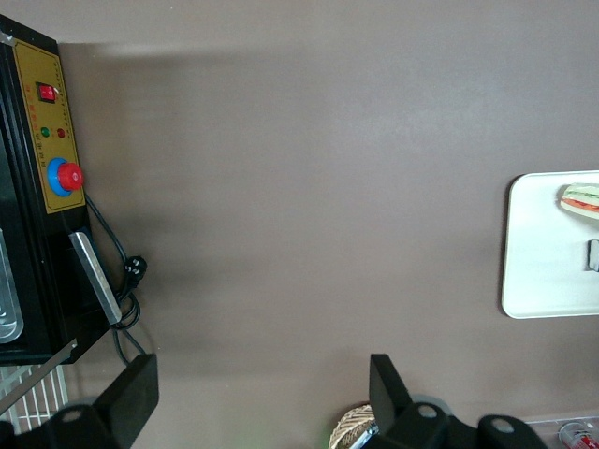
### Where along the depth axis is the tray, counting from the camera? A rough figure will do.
approximately 625 mm

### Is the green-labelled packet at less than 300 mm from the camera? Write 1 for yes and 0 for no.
can't see any green-labelled packet

